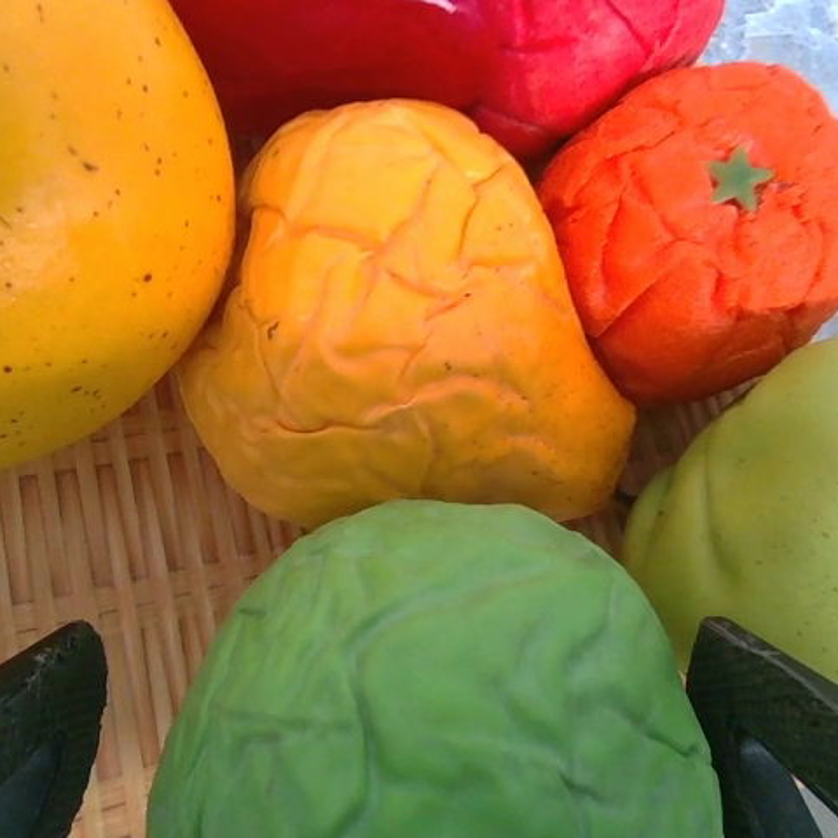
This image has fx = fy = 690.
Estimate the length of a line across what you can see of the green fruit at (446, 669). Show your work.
Actual span ~ 5.4 cm
Opposite edges: (201, 669), (676, 669)
Apparent span = 676 - 201 = 475 px
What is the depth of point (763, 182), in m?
0.109
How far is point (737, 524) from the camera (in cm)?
9.8
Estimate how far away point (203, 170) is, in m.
0.082
